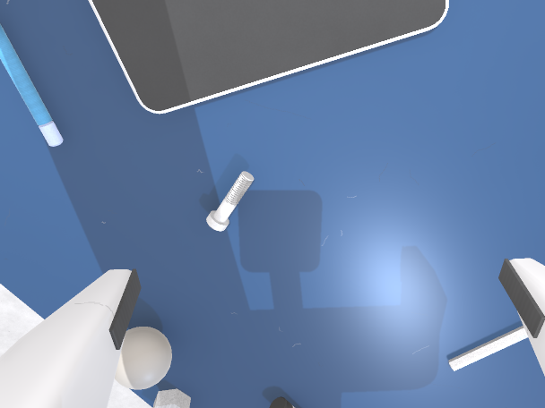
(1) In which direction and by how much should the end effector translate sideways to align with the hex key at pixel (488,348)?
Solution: right: 139 millimeters
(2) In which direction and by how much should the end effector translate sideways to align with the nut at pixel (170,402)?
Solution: left: 95 millimeters
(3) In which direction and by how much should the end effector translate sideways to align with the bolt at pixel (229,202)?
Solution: left: 39 millimeters
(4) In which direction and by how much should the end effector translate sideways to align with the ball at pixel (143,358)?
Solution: left: 97 millimeters
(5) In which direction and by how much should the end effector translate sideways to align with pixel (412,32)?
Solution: right: 50 millimeters
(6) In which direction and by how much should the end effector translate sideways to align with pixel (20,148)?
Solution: left: 148 millimeters
